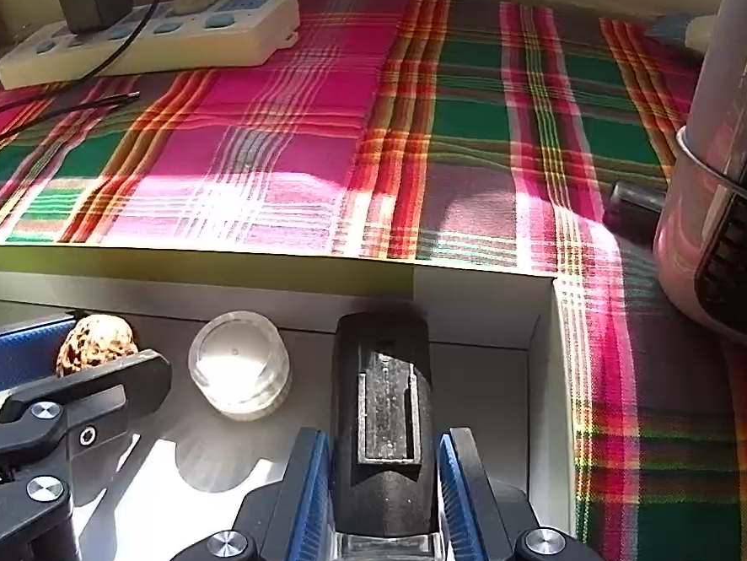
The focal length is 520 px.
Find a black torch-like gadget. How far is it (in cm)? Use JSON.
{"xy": [384, 499], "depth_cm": 10.7}
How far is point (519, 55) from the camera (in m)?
0.279
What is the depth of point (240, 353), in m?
0.137
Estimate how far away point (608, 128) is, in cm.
23.2
